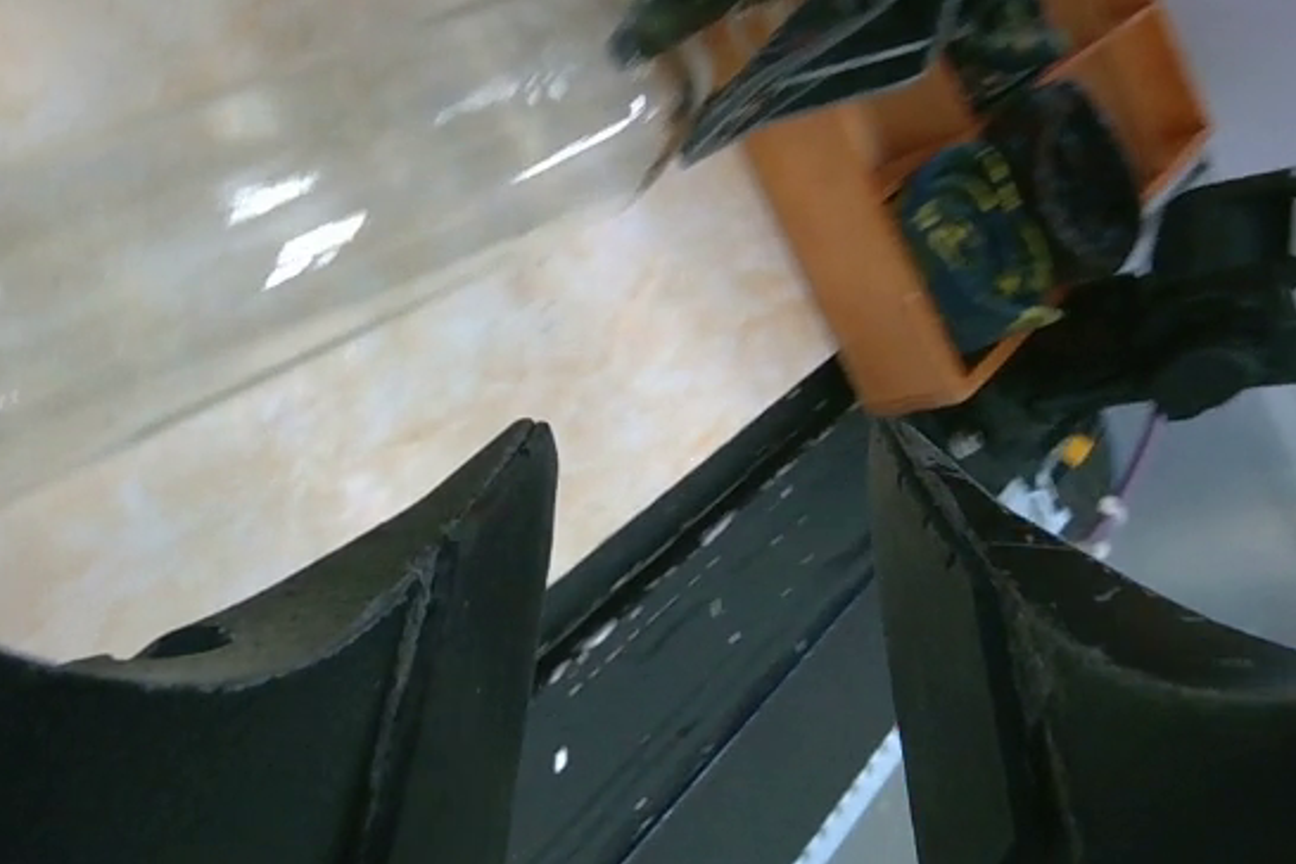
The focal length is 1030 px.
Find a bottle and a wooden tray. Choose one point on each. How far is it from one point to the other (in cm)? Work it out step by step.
Bottle: pixel (3, 319), depth: about 24.6 cm
Wooden tray: pixel (836, 157), depth: about 39.5 cm
Difference in the image plane: about 22.8 cm
Depth difference = 39.5 - 24.6 = 14.9 cm
Distance = sqrt(difference in the image plane^2 + depth difference^2) = sqrt(22.8^2 + 14.9^2) = 27.2 cm
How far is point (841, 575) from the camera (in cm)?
41.2
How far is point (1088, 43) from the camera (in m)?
0.569
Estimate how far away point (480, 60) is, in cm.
35.1
